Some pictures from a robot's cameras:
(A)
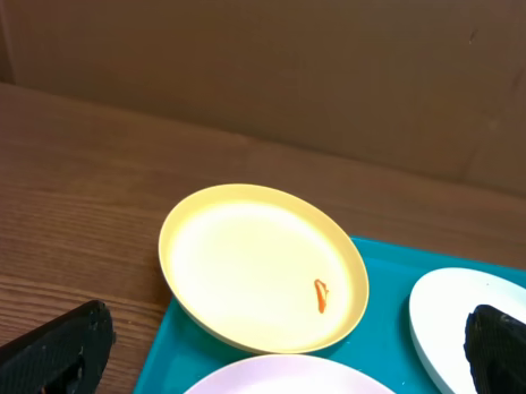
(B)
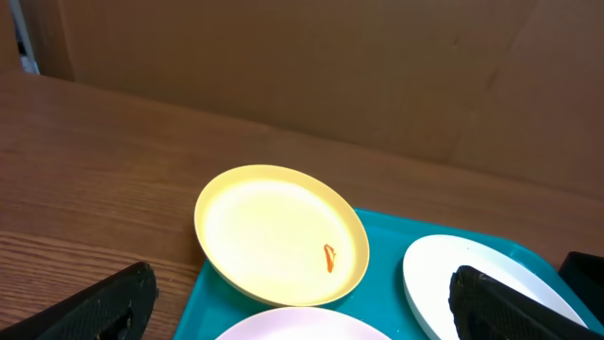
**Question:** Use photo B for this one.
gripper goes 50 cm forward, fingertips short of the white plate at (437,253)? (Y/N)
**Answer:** N.

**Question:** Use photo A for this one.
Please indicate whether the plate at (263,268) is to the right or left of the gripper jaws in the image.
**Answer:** left

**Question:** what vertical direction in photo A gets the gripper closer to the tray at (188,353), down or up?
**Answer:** down

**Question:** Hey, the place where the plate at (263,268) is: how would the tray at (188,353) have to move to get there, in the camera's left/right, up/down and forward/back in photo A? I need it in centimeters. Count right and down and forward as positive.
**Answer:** [+4.7, -4.4, +7.7]

